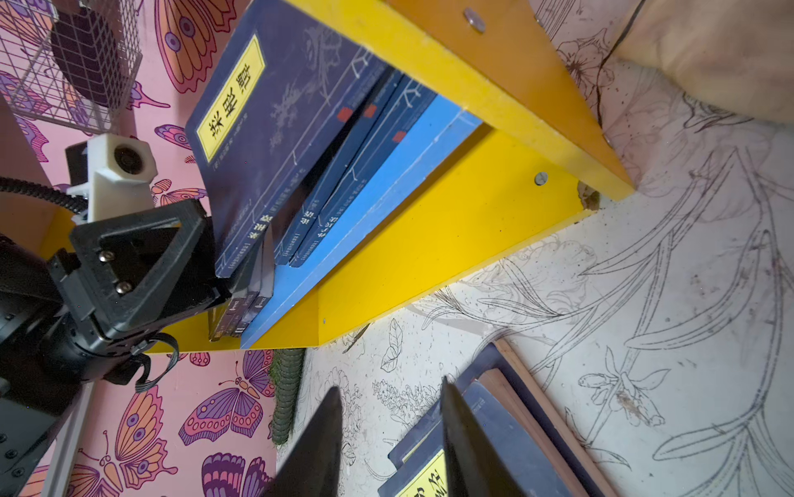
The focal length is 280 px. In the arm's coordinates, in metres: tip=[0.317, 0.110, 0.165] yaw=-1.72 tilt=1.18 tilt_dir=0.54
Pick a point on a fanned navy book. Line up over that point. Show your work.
Fanned navy book: pixel (293, 76)
Spot straight below the gripper: (595, 373)
Offset right in the image ~ -0.024 m
Offset up in the image ~ 0.134 m
Image right, in the arm's axes = (cos(yaw), sin(yaw)) = (cos(-1.72), sin(-1.72)) = (-0.149, -0.989)
Image up, in the arm's axes = (-sin(yaw), cos(yaw)) = (0.989, -0.149)
Move = offset right * image right + offset up * image up = -0.024 * (-0.149, -0.989) + 0.134 * (0.989, -0.149) = (0.136, 0.004) m
Goal = tip + move = (0.317, 0.110) + (0.136, 0.004) = (0.453, 0.114) m
Distance to move = sqrt(0.136**2 + 0.004**2) = 0.136 m
Already lined up (within 0.02 m)? 0.136 >= 0.02, so no
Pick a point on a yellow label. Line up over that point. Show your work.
Yellow label: pixel (221, 116)
Spot straight below the gripper: (595, 373)
Offset right in the image ~ -0.107 m
Offset up in the image ~ 0.159 m
Image right, in the arm's axes = (cos(yaw), sin(yaw)) = (cos(-1.72), sin(-1.72)) = (-0.149, -0.989)
Image up, in the arm's axes = (-sin(yaw), cos(yaw)) = (0.989, -0.149)
Move = offset right * image right + offset up * image up = -0.107 * (-0.149, -0.989) + 0.159 * (0.989, -0.149) = (0.173, 0.082) m
Goal = tip + move = (0.317, 0.110) + (0.173, 0.082) = (0.490, 0.192) m
Distance to move = sqrt(0.173**2 + 0.082**2) = 0.191 m
Already lined up (within 0.02 m)? 0.191 >= 0.02, so no
